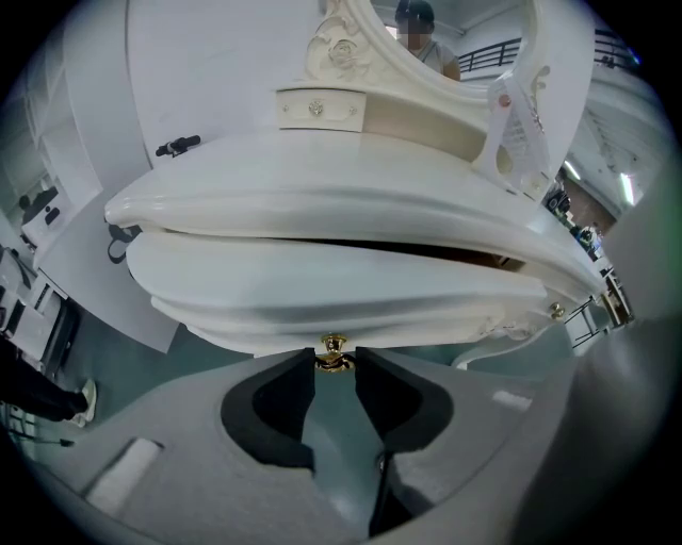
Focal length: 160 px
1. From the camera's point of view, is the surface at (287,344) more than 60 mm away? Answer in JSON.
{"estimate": true}
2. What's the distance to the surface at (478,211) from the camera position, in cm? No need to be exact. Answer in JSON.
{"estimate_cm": 10}
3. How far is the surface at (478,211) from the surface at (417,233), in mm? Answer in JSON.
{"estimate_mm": 63}
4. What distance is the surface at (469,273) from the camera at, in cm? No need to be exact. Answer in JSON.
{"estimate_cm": 10}
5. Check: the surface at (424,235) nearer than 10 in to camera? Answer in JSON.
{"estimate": true}
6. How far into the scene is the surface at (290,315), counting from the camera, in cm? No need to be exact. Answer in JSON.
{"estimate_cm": 10}
